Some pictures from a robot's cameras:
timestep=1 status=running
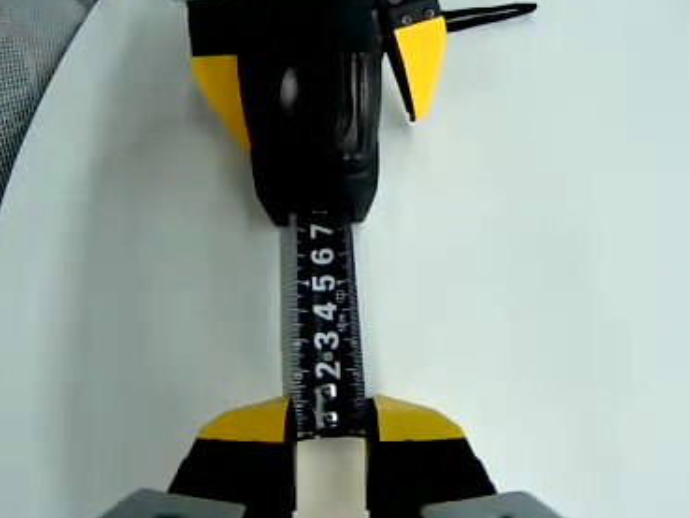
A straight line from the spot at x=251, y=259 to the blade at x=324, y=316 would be 0.04 metres long.
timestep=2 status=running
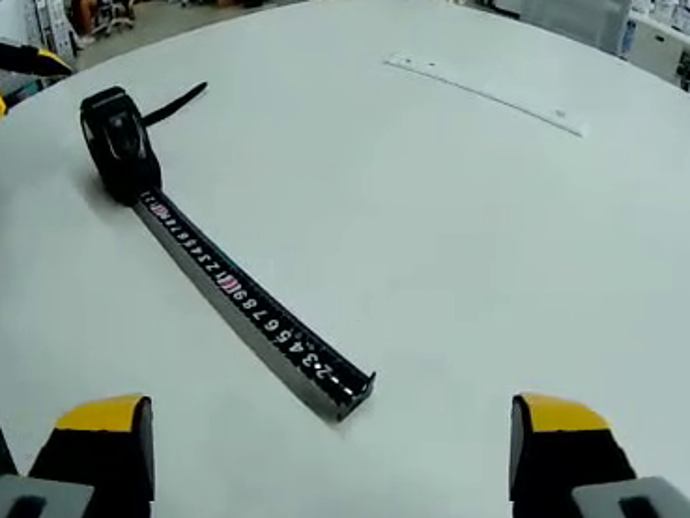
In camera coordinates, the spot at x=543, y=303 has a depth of 0.24 metres.
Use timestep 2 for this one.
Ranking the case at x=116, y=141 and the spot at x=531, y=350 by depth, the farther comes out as the case at x=116, y=141.
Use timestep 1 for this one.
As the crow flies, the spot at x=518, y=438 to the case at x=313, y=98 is 0.14 metres.
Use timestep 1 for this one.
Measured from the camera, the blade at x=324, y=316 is 0.13 metres away.
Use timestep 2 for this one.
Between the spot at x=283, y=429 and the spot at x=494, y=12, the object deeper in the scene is the spot at x=494, y=12.
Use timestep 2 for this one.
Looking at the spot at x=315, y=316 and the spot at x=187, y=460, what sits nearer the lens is the spot at x=187, y=460.
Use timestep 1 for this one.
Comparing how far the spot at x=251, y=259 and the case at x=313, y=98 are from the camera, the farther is the spot at x=251, y=259.
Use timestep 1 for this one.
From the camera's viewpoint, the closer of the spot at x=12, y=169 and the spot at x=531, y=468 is the spot at x=531, y=468.
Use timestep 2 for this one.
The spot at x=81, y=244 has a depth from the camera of 0.26 metres.
